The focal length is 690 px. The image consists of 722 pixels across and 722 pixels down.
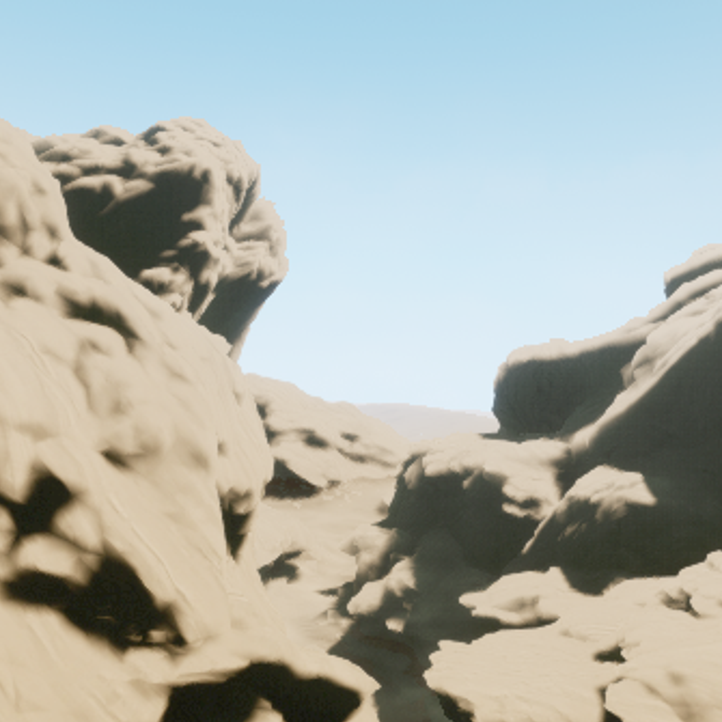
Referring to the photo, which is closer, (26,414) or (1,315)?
(26,414)

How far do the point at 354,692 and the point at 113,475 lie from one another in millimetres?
12265

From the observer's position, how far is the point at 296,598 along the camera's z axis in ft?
257

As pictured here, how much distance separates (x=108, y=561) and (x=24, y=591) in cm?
285

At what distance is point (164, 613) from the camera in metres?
24.0

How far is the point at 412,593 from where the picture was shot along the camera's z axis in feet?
212

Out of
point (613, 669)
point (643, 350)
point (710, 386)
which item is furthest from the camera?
point (643, 350)

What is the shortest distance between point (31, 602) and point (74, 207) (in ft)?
106

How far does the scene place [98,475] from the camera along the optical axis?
26.1 metres

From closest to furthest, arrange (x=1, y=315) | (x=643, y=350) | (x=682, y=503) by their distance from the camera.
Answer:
(x=1, y=315)
(x=682, y=503)
(x=643, y=350)

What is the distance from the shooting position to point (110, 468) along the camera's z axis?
2689 cm

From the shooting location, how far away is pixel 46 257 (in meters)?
34.6

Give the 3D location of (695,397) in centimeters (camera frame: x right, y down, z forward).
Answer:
(3077, 355, 6456)

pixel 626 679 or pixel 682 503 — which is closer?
pixel 626 679

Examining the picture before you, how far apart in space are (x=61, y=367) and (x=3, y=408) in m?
4.40

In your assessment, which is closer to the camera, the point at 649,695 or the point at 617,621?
the point at 649,695

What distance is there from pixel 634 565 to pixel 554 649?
16720 mm

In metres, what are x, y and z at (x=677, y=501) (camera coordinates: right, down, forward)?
(25.54, 11.48, 56.18)

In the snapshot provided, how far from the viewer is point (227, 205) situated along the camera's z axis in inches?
2296

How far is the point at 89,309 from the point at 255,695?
748 inches

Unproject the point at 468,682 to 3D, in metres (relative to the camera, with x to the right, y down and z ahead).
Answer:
(5.57, 16.84, 35.60)

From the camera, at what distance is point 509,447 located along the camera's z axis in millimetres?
71181

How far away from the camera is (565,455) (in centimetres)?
7257
